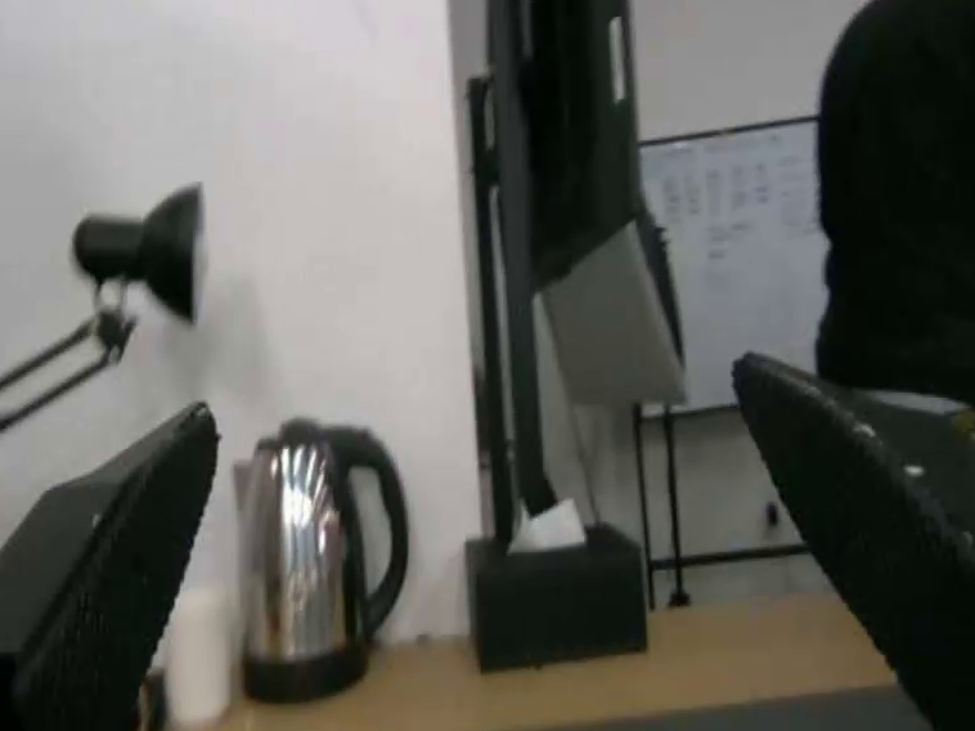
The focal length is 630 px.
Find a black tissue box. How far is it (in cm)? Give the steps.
Pixel: (567, 604)
Edge pixels: (470, 606), (645, 587)
Span in pixels = √((645 − 470)² + (606 − 587)²) = 176 px
True span ≈ 20.9 cm
Depth = focal length × true span ÷ span in pixels = 630 × 20.9 ÷ 176 = 74.8 cm
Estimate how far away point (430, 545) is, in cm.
85.2
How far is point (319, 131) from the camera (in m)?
0.856
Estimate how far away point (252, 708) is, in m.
0.695
